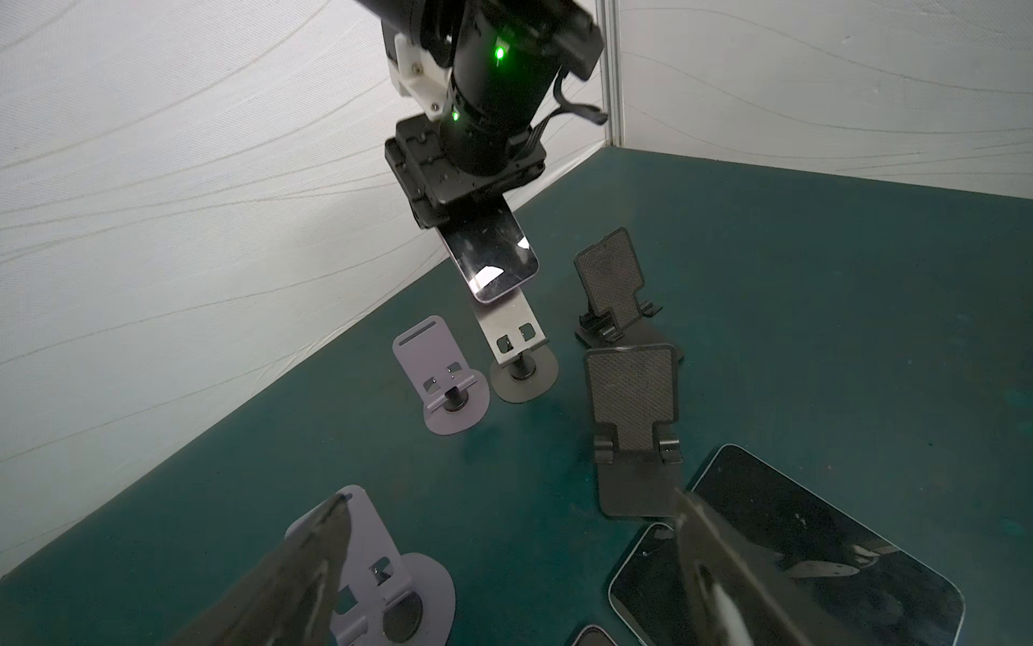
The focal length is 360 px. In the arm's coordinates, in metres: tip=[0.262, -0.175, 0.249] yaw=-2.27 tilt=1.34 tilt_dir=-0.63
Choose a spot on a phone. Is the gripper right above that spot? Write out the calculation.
Phone: at (888, 595)
Where the gripper would land: below the picture
Error right in the picture ≈ 0.193 m
Error up in the picture ≈ 0.025 m
Picture right, in the arm's axes = (cos(yaw), sin(yaw)) = (cos(-2.27), sin(-2.27)) = (-0.644, -0.765)
Picture up, in the arm's axes = (-sin(yaw), cos(yaw)) = (0.765, -0.644)
Move = error right × picture right + error up × picture up = 0.193 × (-0.644, -0.765) + 0.025 × (0.765, -0.644) = (-0.105, -0.164) m
Goal = tip + move = (0.262, -0.175) + (-0.105, -0.164) = (0.157, -0.339) m
Length of the move = √((-0.105)² + (-0.164)²) = 0.195 m
Lined up (within 0.02 m)? 0.195 ≥ 0.02, so no
